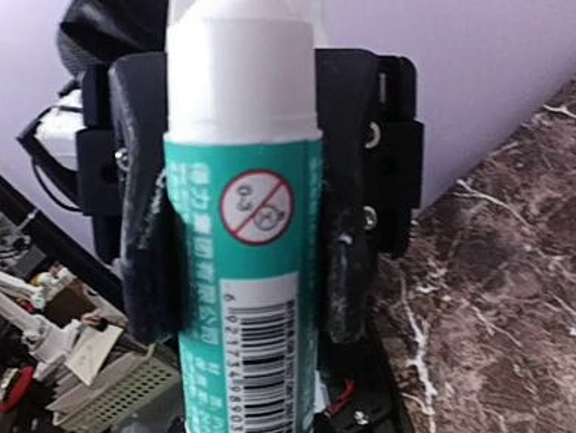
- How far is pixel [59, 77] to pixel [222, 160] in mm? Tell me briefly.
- That's roughly 616mm.
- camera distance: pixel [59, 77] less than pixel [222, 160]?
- no
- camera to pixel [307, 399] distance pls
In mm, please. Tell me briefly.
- It's roughly 81mm from the lens.
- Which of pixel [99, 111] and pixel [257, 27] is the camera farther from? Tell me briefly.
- Pixel [99, 111] is further.
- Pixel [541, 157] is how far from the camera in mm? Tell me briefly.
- It's 570mm away.
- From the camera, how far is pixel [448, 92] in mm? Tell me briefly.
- Estimated at 650mm.
